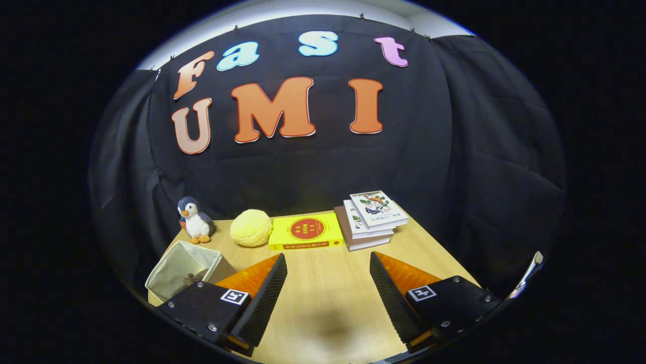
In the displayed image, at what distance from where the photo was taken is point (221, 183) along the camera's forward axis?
2.369 feet

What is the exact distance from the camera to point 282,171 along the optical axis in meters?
0.732

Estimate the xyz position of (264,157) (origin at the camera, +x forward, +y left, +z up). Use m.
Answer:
(0.694, 0.284, 0.157)

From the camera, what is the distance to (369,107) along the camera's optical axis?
65.4cm

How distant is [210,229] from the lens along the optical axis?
1.886ft

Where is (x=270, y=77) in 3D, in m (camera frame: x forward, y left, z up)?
(0.526, 0.245, 0.551)

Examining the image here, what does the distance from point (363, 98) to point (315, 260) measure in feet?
2.526

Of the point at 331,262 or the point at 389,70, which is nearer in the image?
the point at 331,262

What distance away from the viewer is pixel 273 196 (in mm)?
776

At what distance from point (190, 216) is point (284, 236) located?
1.377 feet

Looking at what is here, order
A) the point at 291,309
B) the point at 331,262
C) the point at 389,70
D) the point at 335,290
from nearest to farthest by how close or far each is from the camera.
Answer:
the point at 291,309
the point at 335,290
the point at 331,262
the point at 389,70

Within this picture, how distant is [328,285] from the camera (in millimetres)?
383

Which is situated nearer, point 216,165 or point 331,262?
point 331,262

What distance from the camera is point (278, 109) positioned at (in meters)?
0.599

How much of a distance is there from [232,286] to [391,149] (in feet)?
2.743

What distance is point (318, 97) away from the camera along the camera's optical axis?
605mm

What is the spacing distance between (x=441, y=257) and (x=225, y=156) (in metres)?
1.008
